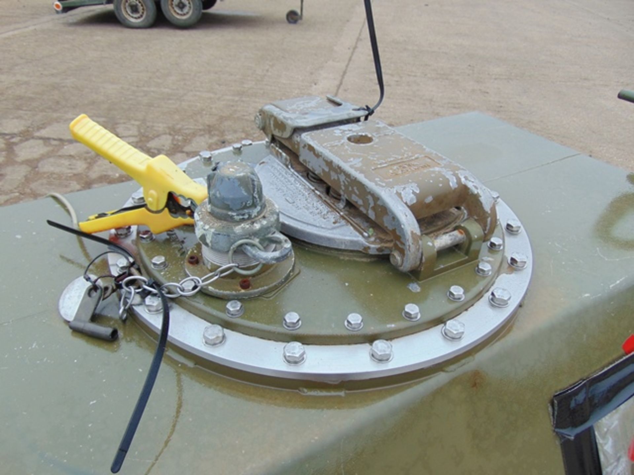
Tell me how wide the metal clamp jaw is. A rough figure will do. 10 centimetres
